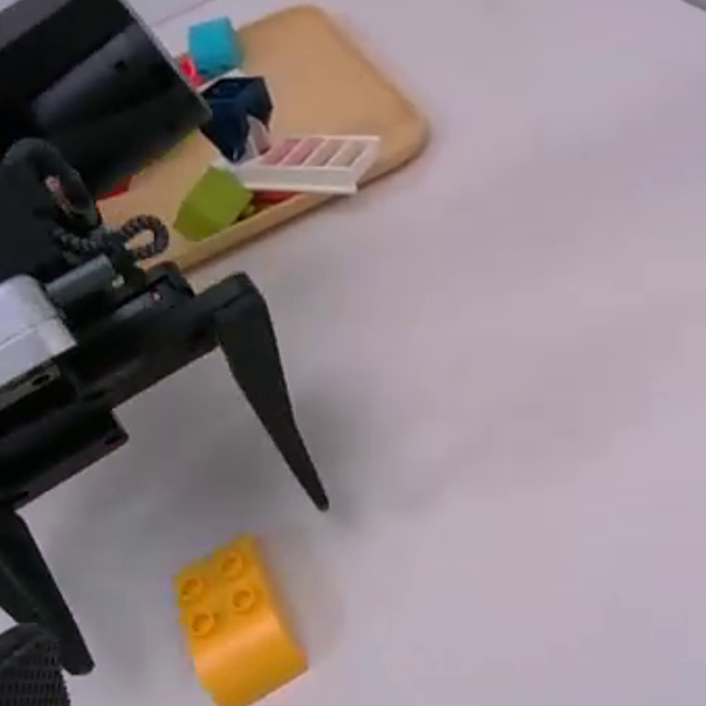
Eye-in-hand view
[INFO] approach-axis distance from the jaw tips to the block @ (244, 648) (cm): 14
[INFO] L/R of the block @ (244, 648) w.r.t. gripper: left
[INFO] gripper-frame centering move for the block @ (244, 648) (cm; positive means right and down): (-7, 13)
